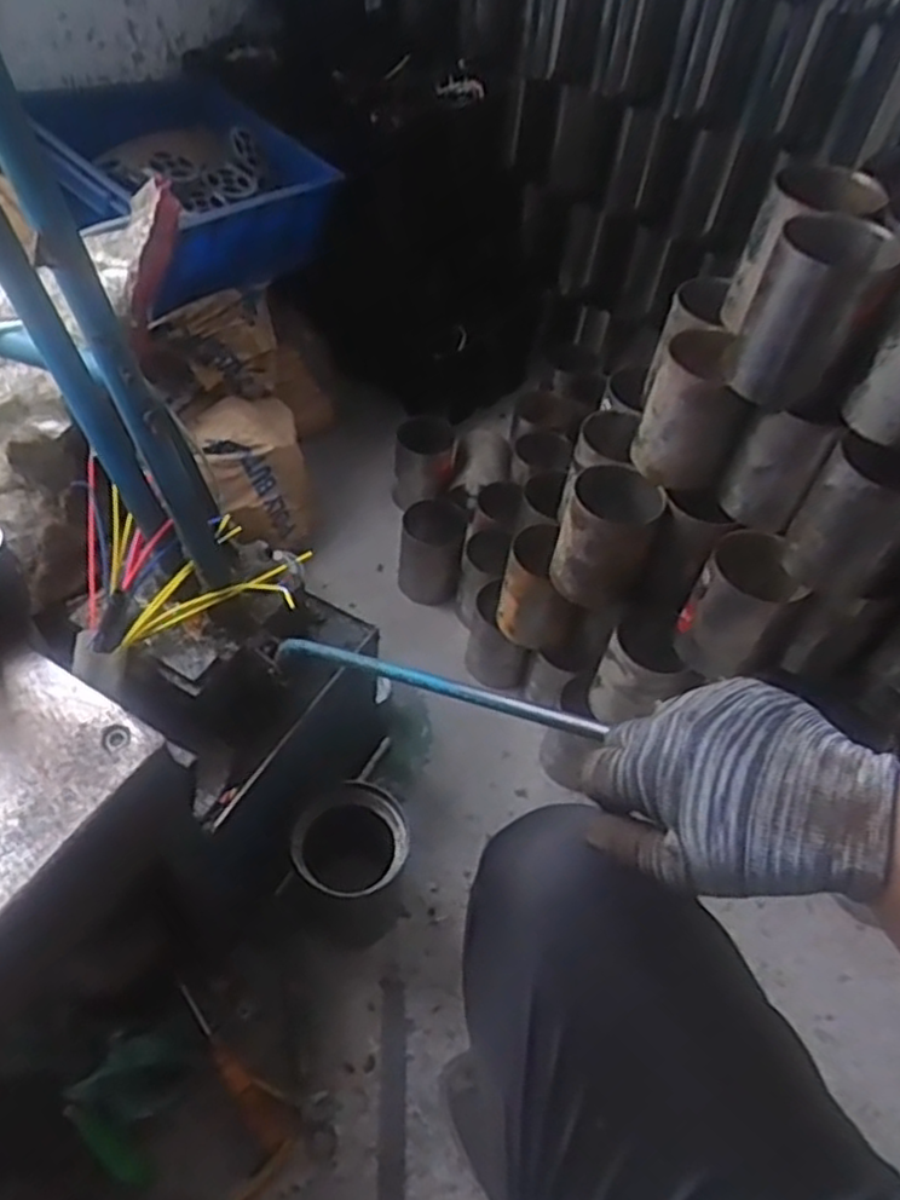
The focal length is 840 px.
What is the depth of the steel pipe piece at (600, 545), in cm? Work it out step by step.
Opposite edges: (629, 466), (577, 605)
Real size ≈ 16.0 cm
Size in pixels = √((629 - 577)² + (605 - 466)²) = 148 px
Distance from the camera = focal length · real size / size in pixels = 840 · 16.0 / 148 = 90.8 cm
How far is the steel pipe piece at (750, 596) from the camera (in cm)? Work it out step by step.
Opposite edges: (777, 536), (707, 681)
Real size ≈ 15.8 cm
Size in pixels = √((777 - 707)² + (681 - 536)²) = 161 px
Distance from the camera = focal length · real size / size in pixels = 840 · 15.8 / 161 = 82.4 cm
